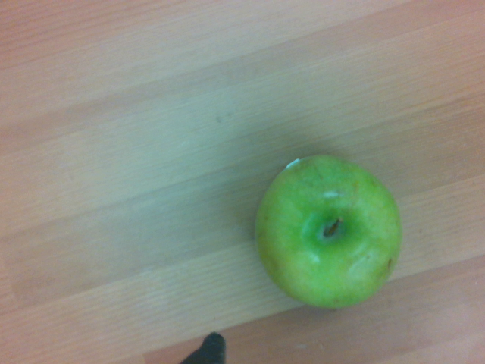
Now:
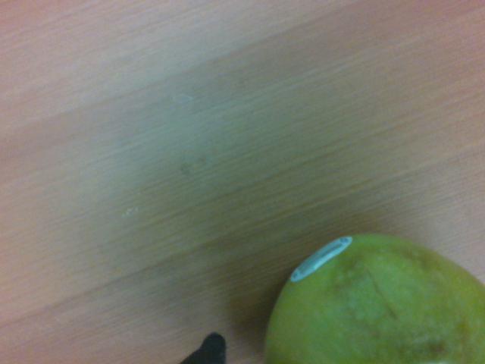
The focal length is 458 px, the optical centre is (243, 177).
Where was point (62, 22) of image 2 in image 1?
[155, 30]
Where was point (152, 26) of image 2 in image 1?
[206, 35]
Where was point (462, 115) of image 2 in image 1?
[387, 98]
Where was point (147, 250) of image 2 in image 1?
[191, 167]
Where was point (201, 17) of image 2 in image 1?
[235, 31]
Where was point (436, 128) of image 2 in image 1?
[371, 105]
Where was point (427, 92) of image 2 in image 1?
[366, 83]
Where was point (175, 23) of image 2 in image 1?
[219, 34]
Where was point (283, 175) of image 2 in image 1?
[277, 127]
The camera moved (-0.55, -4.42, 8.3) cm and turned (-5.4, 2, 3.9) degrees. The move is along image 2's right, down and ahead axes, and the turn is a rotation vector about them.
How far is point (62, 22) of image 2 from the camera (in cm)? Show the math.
In image 1: (155, 30)
Lens distortion: small
Without the rotation = (155, 30) rotated by (5.4, -2, -3.9) degrees = (123, -13)
Disparity in x = 123 - 62 = 61 px
Pixels from centre = 123 - 243 = -120 px
Depth = (focal length * move right - pixels from centre * move ahead) / disparity = (458 * (-0.55) - (-120) * 8.3) / 61 = (-251.9 - (-996)) / 61 = 744.1 / 61 = 12.2 cm
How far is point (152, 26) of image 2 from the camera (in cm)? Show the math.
In image 1: (206, 35)
Lens distortion: small
Without the rotation = (206, 35) rotated by (5.4, -2, -3.9) degrees = (177, -11)
Disparity in y = -11 - 26 = -37 px
Pixels from centre = -11 - 177 = -188 px
Depth = (focal length * move down - pixels from centre * move ahead) / disparity = (458 * (-4.42) - (-188) * 8.3) / (-37) = (-2024.36 - (-1560.4)) / (-37) = -463.96 / (-37) = 12.5 cm
